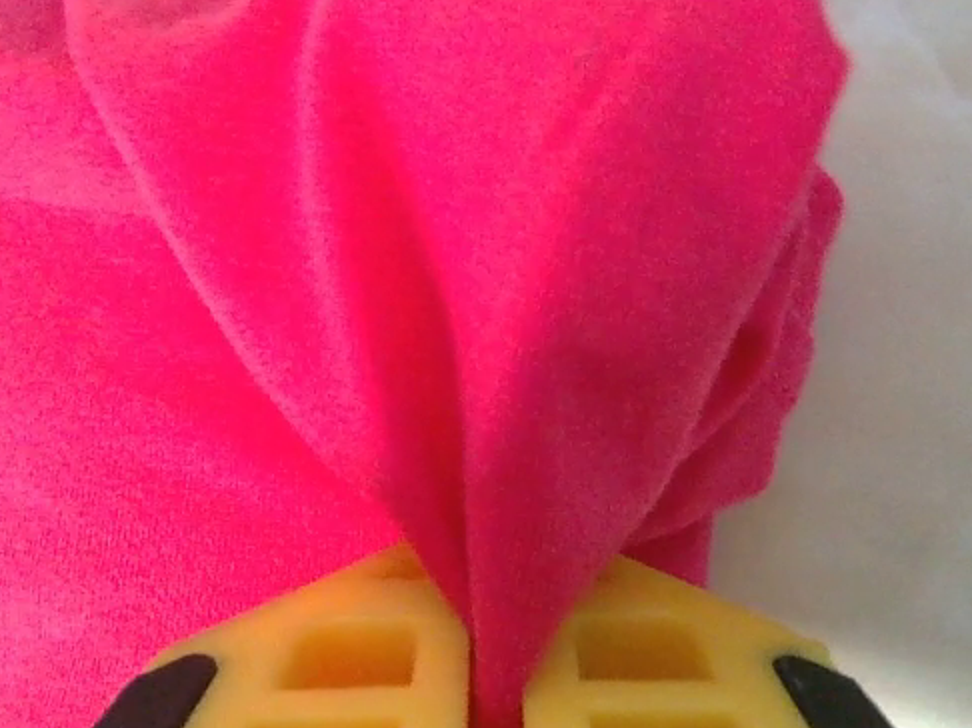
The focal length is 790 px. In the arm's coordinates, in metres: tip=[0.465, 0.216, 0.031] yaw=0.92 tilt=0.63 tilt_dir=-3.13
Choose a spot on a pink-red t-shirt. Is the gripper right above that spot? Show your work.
Pink-red t-shirt: at (499, 667)
Where the gripper would land: (550, 531)
Gap right in the image ≈ 0.012 m (measured parallel to the ground, though from here the point appears left of the landing spot)
Gap up in the image ≈ 0.001 m
Image right, in the arm's axes = (cos(yaw), sin(yaw)) = (cos(0.92), sin(0.92)) = (0.606, 0.796)
Image up, in the arm's axes = (-sin(yaw), cos(yaw)) = (-0.796, 0.606)
Move = gap right × image right + gap up × image up = 0.012 × (0.606, 0.796) + 0.001 × (-0.796, 0.606) = (0.006, 0.010) m
Target = tip + move = (0.465, 0.216) + (0.006, 0.010) = (0.471, 0.226) m
Distance to move = √(0.006² + 0.010²) = 0.012 m
Lined up (within 0.02 m)? 0.012 < 0.02, so yes
